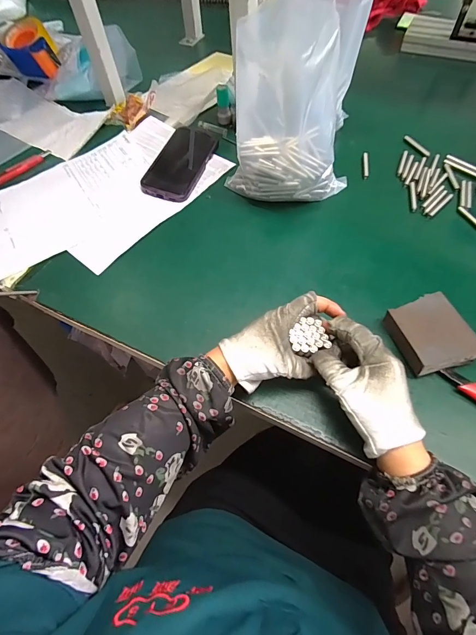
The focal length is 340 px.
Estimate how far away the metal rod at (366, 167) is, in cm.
54.5
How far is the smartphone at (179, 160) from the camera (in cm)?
56.5
